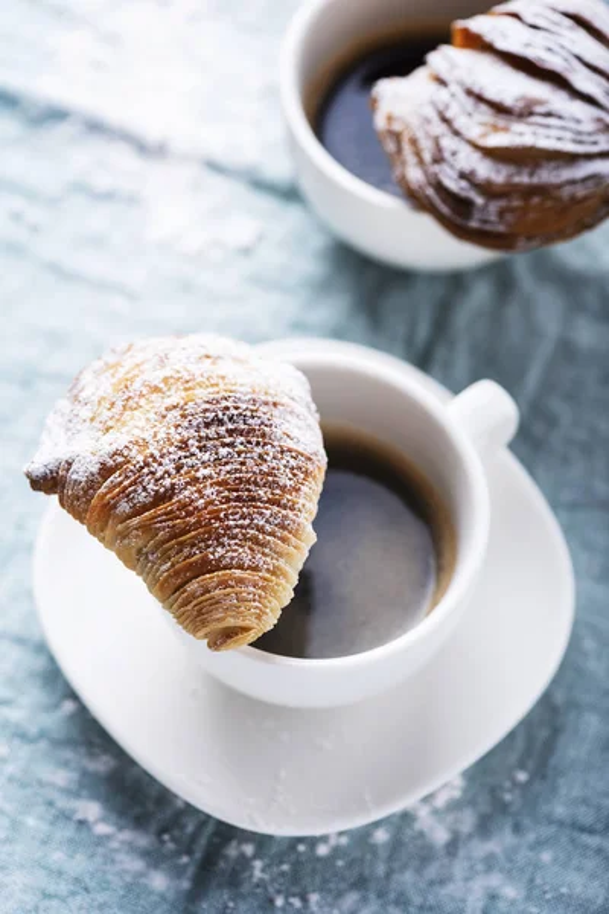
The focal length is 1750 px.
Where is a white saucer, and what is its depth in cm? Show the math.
Location: (312, 744)
Endpoints: (84, 698), (559, 661)
Size in pixels = √((559 − 84)² + (698 − 661)²) = 476 px
Real size ≈ 13.5 cm
Depth = focal length × real size / size in pixels = 1750 × 13.5 / 476 = 49.6 cm
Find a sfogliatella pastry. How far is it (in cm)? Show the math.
Location: (194, 476)
Endpoints: (111, 354), (279, 613)
Size in pixels = √((279 − 111)² + (613 − 354)²) = 309 px
Real size ≈ 7.6 cm
Depth = focal length × real size / size in pixels = 1750 × 7.6 / 309 = 43.0 cm
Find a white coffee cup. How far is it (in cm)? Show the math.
Location: (443, 465)
Endpoints: (318, 706), (425, 389)
Size in pixels = √((425 − 318)² + (706 − 389)²) = 335 px
Real size ≈ 9.2 cm
Depth = focal length × real size / size in pixels = 1750 × 9.2 / 335 = 48.1 cm
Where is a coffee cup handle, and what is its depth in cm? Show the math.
Location: (486, 415)
Endpoints: (466, 387), (506, 444)
Size in pixels = √((506 − 466)² + (444 − 387)²) = 70 px
Real size ≈ 1.9 cm
Depth = focal length × real size / size in pixels = 1750 × 1.9 / 70 = 47.5 cm
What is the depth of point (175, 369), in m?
0.437
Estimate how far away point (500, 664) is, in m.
0.505
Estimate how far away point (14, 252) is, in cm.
58.1
